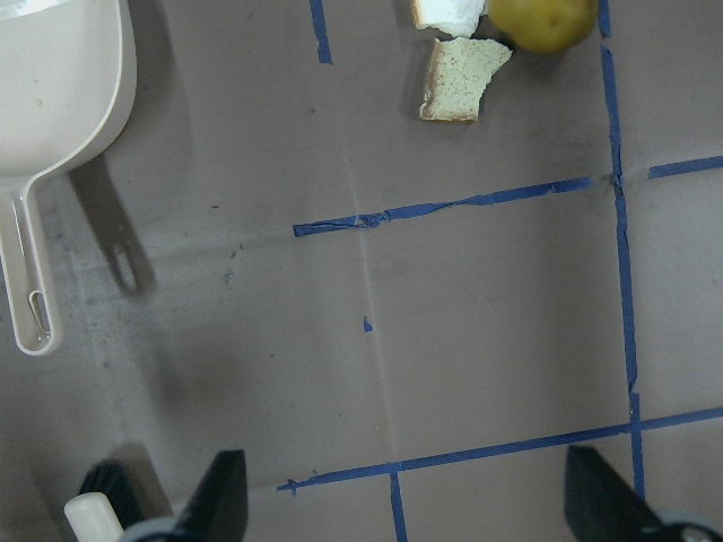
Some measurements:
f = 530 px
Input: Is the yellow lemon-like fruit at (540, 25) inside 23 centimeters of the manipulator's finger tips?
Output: no
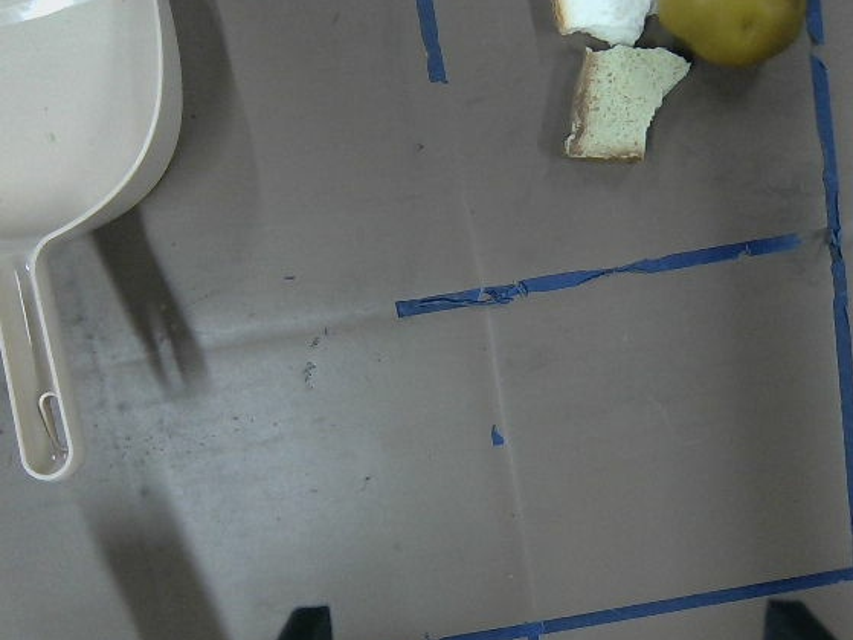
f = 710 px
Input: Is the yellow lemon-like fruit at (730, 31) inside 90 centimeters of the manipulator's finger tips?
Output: yes
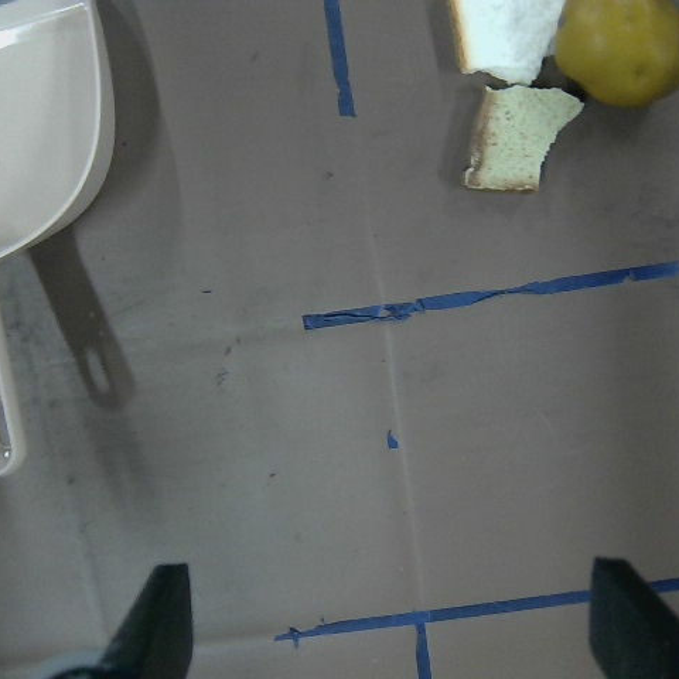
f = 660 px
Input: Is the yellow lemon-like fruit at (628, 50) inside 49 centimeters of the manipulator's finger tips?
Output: yes
